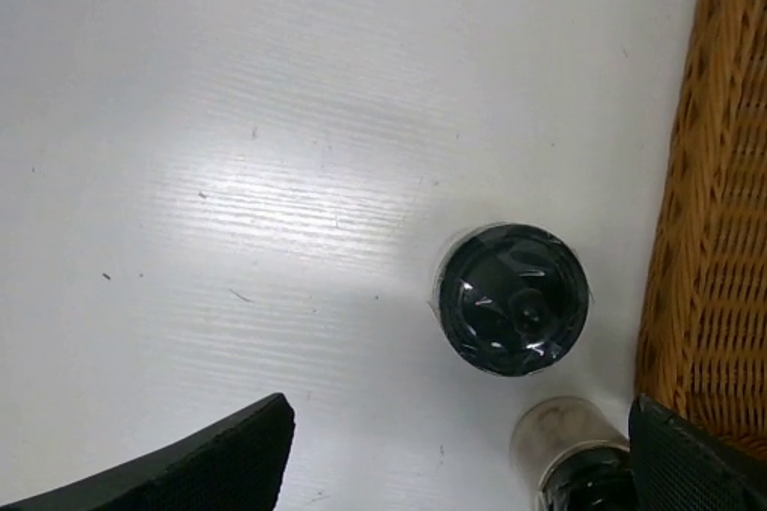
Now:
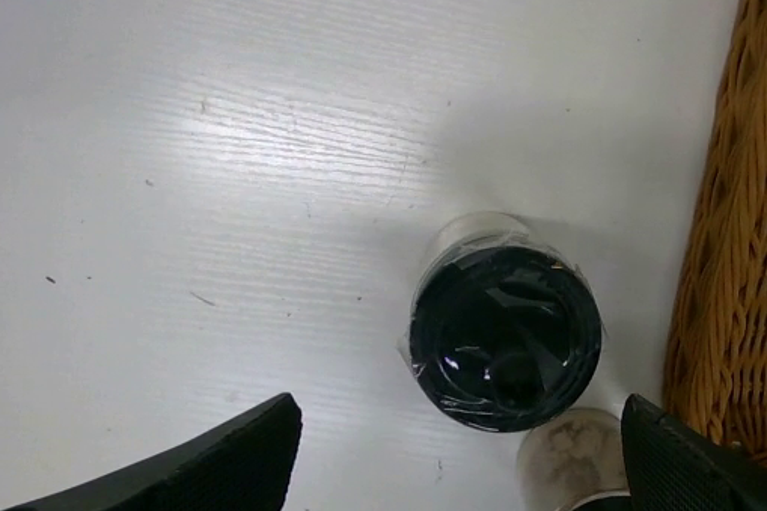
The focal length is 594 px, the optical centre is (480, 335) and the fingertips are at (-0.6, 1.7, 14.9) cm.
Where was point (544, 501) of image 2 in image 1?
[538, 462]
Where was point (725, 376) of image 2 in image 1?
[686, 354]
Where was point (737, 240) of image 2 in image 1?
[690, 241]
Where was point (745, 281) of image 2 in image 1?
[698, 272]
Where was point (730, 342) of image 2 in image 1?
[689, 327]
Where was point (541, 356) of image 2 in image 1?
[544, 308]
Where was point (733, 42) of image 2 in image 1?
[681, 96]
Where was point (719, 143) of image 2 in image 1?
[674, 173]
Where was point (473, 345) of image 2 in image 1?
[490, 299]
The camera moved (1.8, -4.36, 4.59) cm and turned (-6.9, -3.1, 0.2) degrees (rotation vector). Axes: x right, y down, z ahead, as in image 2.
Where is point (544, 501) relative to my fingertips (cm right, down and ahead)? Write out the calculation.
Same point in image 1: (538, 462)
Lens distortion: small
Without the rotation = (538, 462) rotated by (6.9, 3.1, -0.2) degrees = (570, 389)
Shift in y = 389 − 501 = -112 px
Pixels from centre = 389 − 335 = 54 px
Depth = (focal length × move down − pixels from centre × move ahead) / shift = (594 × (-4.36) − 54 × 4.59) / (-112) = (-2589.84 − 247.86) / (-112) = -2837.7 / (-112) = 25.3 cm
Right of the camera = (x − centre x) × depth / focal length = (544 − 480) × 25.3 / 594 = 2.7 cm
Down from the camera = (y − centre y) × depth / focal length = (501 − 335) × 25.3 / 594 = 7.1 cm
Offset = (right, down, depth) − fingertips = (2.7, 7.1, 25.3) − (-0.6, 1.7, 14.9) = (3.3, 5.4, 10.4) cm
If I closed now, would that point be between the fingertips? no
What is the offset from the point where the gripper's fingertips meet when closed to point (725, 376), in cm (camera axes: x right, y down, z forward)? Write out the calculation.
Same point in image 1: (686, 354)
Lens distortion: small
Without the rotation = (686, 354) rotated by (6.9, 3.1, -0.2) degrees = (724, 281)
Shift in y = 281 − 376 = -95 px
Pixels from centre = 281 − 335 = -54 px
Depth = (focal length × move down − pixels from centre × move ahead) / shift = (594 × (-4.36) − (-54) × 4.59) / (-95) = (-2589.84 − (-247.86)) / (-95) = -2341.98 / (-95) = 24.7 cm
Right of the camera = (x − centre x) × depth / focal length = (725 − 480) × 24.7 / 594 = 10.2 cm
Down from the camera = (y − centre y) × depth / focal length = (376 − 335) × 24.7 / 594 = 1.7 cm
Offset = (right, down, depth) − fingertips = (10.2, 1.7, 24.7) − (-0.6, 1.7, 14.9) = (10.8, 0.0, 9.8) cm
If I closed now, would that point be between the fingertips? no
